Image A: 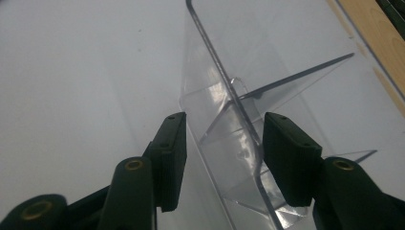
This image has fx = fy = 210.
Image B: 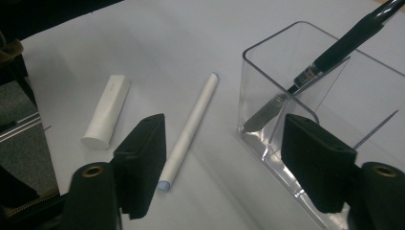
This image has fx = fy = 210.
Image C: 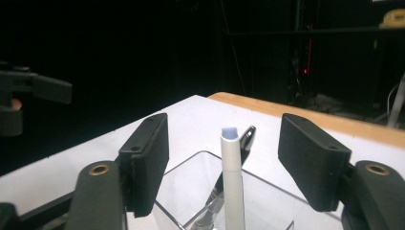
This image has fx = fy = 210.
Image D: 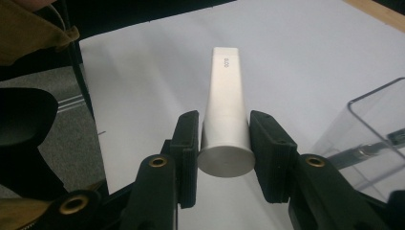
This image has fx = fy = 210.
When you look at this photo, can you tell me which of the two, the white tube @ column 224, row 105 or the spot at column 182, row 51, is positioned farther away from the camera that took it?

spot at column 182, row 51

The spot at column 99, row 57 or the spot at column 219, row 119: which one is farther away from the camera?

spot at column 99, row 57

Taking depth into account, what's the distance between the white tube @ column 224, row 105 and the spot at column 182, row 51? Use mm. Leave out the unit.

254

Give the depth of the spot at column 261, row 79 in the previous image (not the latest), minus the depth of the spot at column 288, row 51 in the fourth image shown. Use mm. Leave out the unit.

1376

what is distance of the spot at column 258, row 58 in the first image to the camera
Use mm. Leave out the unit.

198

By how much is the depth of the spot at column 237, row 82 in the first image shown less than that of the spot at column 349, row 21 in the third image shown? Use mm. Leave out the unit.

1480

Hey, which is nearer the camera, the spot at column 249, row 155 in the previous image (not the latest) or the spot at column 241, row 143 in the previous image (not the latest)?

spot at column 241, row 143 in the previous image (not the latest)

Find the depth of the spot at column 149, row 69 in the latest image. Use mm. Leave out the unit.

303

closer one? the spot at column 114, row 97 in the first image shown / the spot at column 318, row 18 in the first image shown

spot at column 114, row 97 in the first image shown

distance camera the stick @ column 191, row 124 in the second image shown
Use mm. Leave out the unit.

216

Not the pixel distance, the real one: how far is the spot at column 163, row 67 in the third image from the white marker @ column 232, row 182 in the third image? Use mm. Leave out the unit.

1104

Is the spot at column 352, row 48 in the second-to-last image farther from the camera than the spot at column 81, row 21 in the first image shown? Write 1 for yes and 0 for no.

1

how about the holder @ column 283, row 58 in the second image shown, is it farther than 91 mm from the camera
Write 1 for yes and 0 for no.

1

